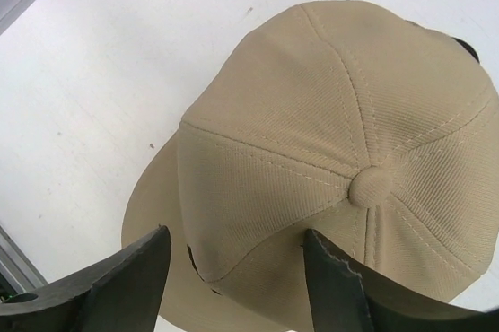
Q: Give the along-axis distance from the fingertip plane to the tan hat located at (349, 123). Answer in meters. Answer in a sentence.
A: To be level with the tan hat located at (349, 123), the gripper must still advance 0.024 m.
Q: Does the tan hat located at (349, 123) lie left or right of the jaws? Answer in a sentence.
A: In the photo, the tan hat located at (349, 123) is found to the right of the gripper.
